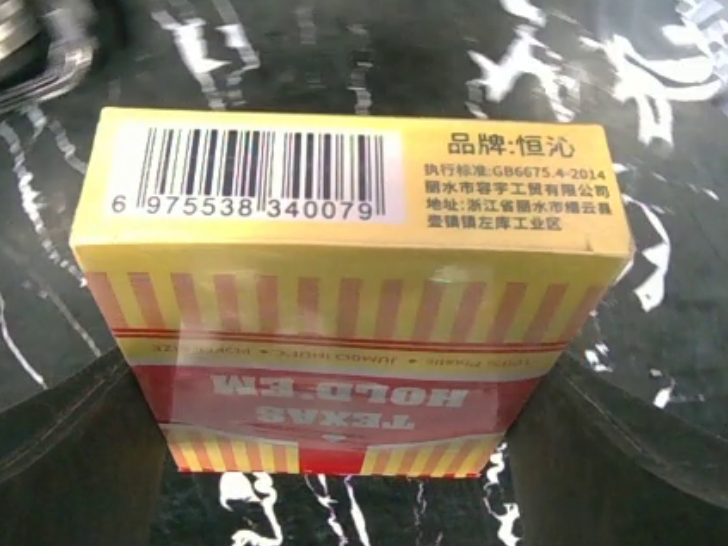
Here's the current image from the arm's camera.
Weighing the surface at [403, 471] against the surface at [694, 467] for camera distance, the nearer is the surface at [694, 467].
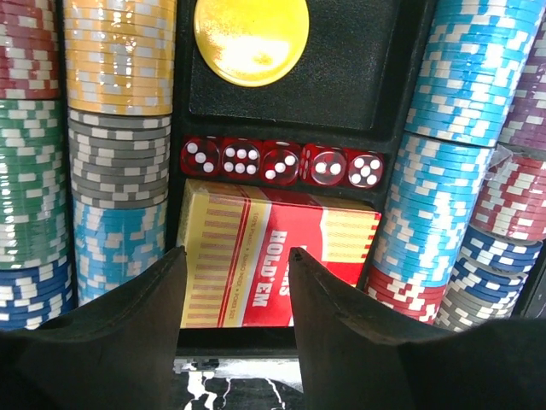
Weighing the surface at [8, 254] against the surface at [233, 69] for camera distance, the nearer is the surface at [8, 254].
